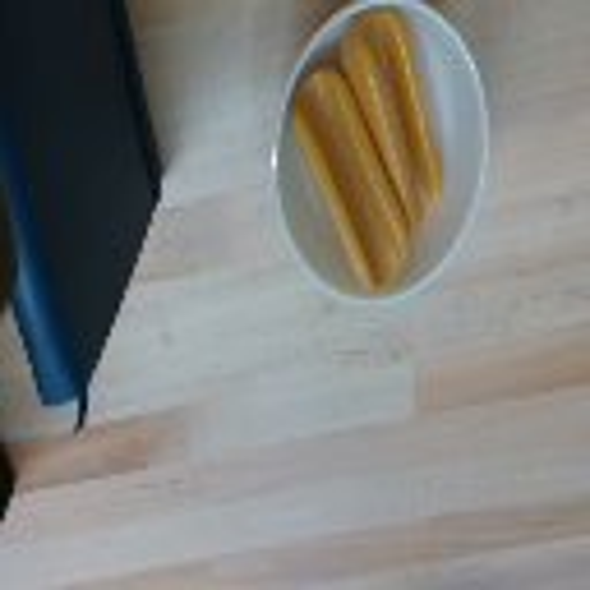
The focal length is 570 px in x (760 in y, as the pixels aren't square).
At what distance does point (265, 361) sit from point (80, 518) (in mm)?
176

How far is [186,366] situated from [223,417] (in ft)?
0.131

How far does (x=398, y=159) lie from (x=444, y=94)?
0.149 ft

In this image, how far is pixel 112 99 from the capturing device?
27.9 cm

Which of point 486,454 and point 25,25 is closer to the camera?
point 25,25

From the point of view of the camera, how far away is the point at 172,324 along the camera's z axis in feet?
1.235

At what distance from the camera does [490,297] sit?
37.1cm

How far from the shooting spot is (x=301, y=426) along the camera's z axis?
40.7cm

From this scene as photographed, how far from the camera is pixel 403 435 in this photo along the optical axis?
411mm

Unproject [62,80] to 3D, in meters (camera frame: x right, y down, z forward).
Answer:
(-0.092, -0.063, 0.226)

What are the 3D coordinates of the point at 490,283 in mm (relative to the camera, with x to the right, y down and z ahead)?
(125, -5, 367)

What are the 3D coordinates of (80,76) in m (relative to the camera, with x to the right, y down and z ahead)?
(-0.091, -0.069, 0.244)

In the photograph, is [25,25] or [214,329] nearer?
[25,25]

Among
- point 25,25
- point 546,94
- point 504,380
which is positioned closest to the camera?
point 25,25

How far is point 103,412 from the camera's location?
401 mm

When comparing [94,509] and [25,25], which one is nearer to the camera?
[25,25]

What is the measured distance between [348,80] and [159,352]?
7.24 inches

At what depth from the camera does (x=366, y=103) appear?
295 millimetres

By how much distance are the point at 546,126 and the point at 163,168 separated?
22.3 centimetres

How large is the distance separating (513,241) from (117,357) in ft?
0.864

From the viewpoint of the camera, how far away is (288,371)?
1.280 feet

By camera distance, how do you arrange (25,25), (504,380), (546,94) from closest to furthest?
(25,25)
(546,94)
(504,380)

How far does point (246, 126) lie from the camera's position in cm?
32.9
